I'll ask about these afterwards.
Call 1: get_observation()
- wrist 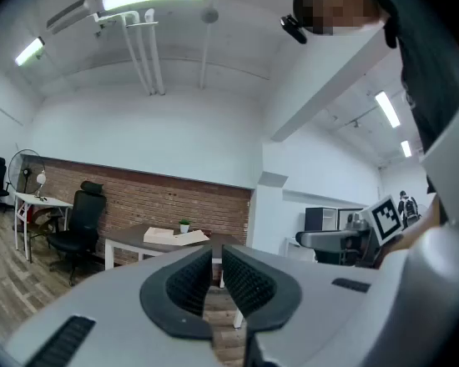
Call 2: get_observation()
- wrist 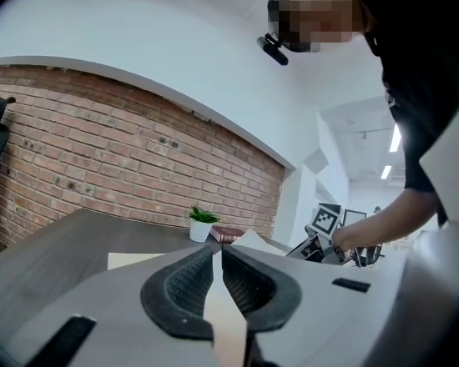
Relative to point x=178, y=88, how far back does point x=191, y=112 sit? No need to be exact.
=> Depth-wise, point x=191, y=112 exceeds point x=178, y=88 by 0.2 meters.
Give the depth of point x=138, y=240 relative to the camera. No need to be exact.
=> Point x=138, y=240 appears at a camera distance of 0.4 meters.
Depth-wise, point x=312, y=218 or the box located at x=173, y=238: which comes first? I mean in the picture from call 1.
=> In the comparison between point x=312, y=218 and the box located at x=173, y=238, the closer to the camera is the box located at x=173, y=238.
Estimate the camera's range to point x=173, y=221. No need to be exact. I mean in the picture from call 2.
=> The depth of point x=173, y=221 is 0.7 meters.
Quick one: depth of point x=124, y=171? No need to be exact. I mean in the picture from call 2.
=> Point x=124, y=171 is at a depth of 0.5 meters.
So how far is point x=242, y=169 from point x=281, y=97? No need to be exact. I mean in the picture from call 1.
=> The Euclidean distance from point x=242, y=169 to point x=281, y=97 measures 1.2 meters.
